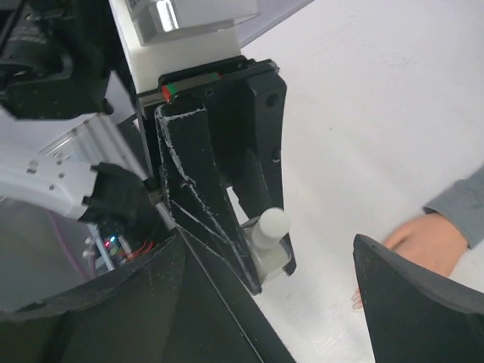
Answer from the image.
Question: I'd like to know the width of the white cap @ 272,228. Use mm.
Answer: 16 millimeters

